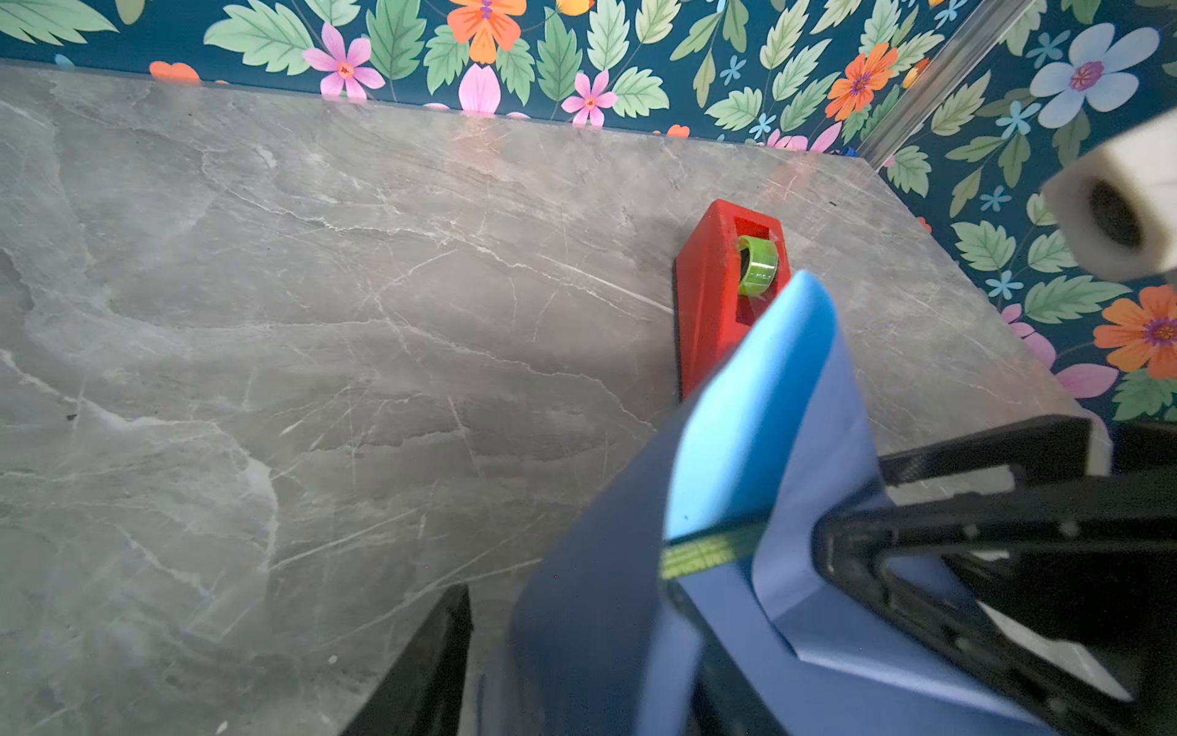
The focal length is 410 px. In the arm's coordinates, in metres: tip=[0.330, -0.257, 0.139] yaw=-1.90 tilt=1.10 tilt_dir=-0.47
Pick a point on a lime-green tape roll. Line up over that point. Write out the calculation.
Lime-green tape roll: at (758, 251)
Spot straight below the gripper: (491, 647)
Error right in the image ≈ 0.151 m
Error up in the image ≈ 0.209 m
Image right, in the arm's axes = (cos(yaw), sin(yaw)) = (cos(-1.90), sin(-1.90)) = (-0.323, -0.946)
Image up, in the arm's axes = (-sin(yaw), cos(yaw)) = (0.946, -0.323)
Move = error right × image right + error up × image up = 0.151 × (-0.323, -0.946) + 0.209 × (0.946, -0.323) = (0.149, -0.210) m
Target = tip + move = (0.330, -0.257) + (0.149, -0.210) = (0.479, -0.467) m
Length of the move = √(0.149² + (-0.210)²) = 0.257 m
Lined up before moving (within 0.02 m)? 0.257 ≥ 0.02, so no
